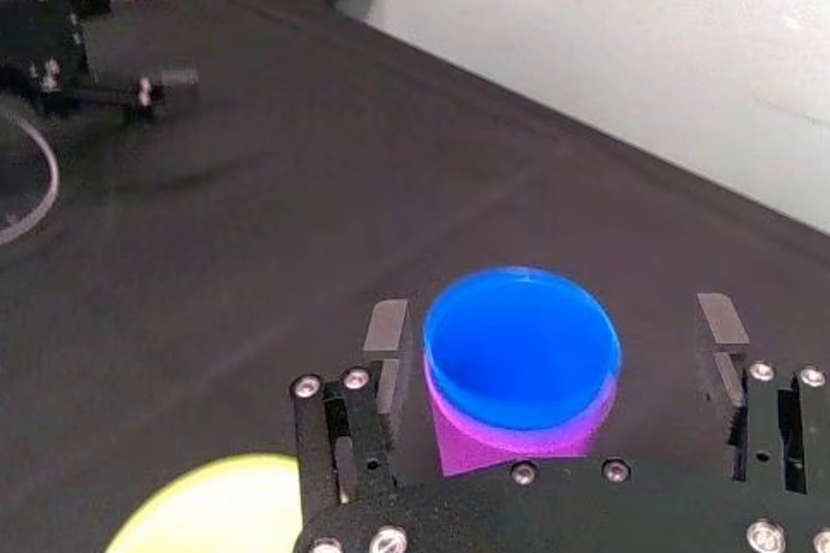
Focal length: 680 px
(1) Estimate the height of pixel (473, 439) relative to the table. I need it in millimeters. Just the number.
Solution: 79
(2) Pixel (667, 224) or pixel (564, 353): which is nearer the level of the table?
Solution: pixel (667, 224)
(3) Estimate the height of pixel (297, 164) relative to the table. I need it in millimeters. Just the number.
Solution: 0
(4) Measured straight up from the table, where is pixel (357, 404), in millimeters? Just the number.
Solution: 140
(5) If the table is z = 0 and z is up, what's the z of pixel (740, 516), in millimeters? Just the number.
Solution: 165
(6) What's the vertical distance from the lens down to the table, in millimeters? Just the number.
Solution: 258
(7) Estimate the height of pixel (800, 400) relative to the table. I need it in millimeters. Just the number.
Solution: 151
